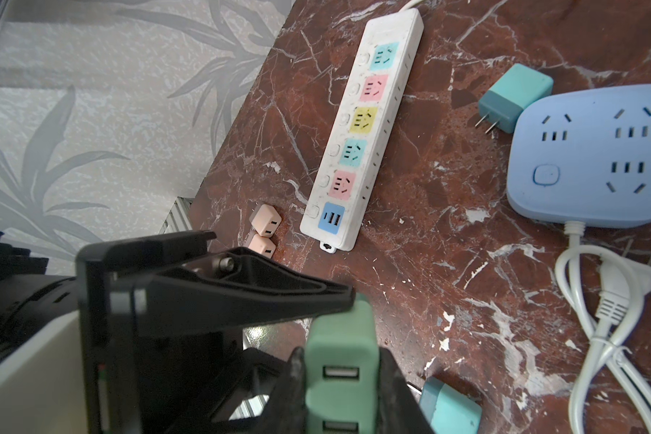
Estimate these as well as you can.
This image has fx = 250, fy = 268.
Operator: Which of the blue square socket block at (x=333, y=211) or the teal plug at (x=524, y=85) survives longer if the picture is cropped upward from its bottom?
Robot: The teal plug.
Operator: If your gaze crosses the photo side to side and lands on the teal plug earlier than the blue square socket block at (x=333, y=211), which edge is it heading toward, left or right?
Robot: Left.
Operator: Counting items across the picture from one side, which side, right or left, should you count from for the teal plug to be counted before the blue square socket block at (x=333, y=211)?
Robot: Right.
